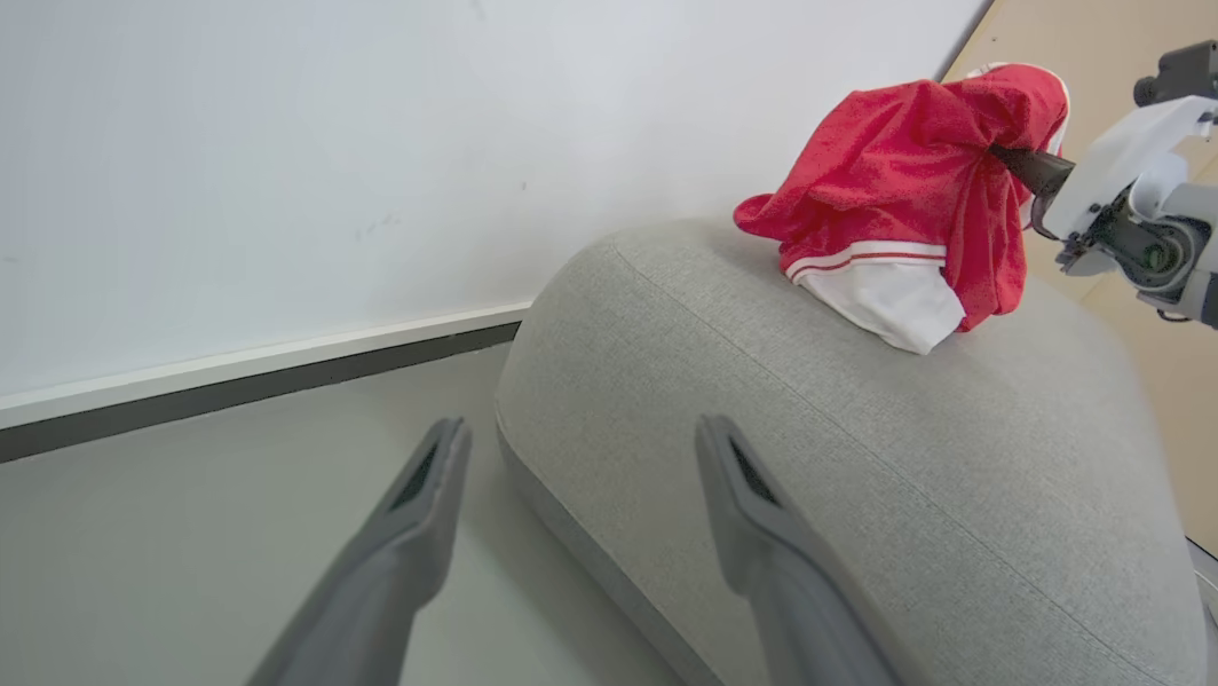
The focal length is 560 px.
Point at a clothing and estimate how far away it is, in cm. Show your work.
Location: (900, 192)
Edges: (844, 100), (1024, 278)
Size in the image = √((1024 - 844)² + (278 - 100)²) = 253 px
Real size ≈ 19.7 cm
Depth = focal length × real size / size in the image = 560 × 19.7 / 253 = 43.6 cm
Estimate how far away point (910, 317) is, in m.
0.420
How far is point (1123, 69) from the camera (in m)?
1.039
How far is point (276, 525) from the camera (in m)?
0.521
